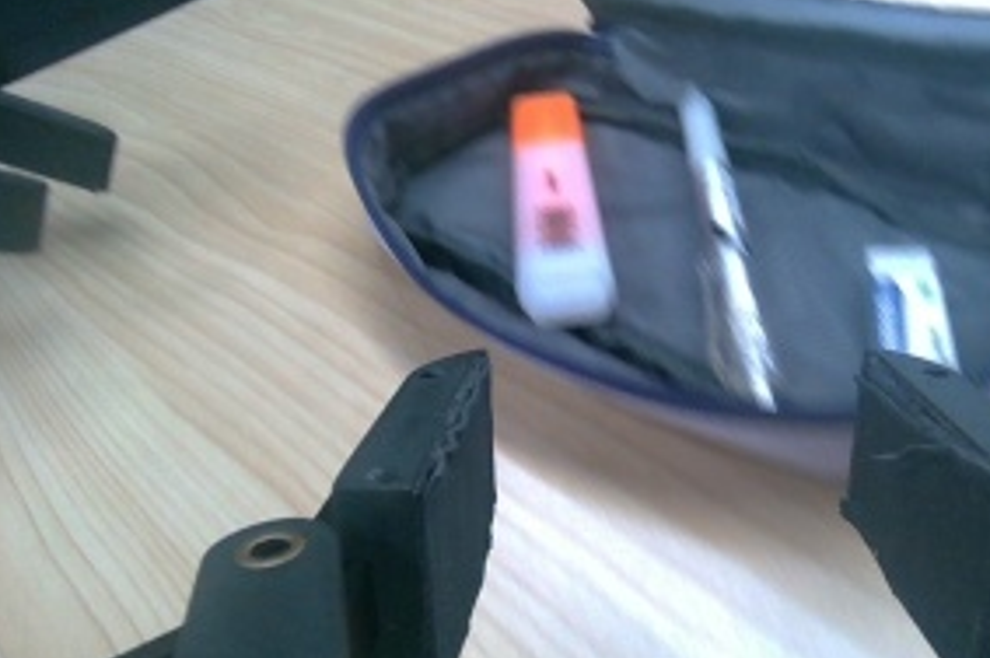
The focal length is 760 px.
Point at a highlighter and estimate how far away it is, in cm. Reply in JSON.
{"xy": [564, 267], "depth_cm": 20.1}
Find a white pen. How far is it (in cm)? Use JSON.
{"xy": [743, 362], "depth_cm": 18.3}
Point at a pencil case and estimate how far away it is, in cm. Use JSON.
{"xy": [907, 110], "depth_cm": 23.0}
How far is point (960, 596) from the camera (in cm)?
7.7
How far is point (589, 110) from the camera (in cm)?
28.7
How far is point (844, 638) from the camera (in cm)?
15.6
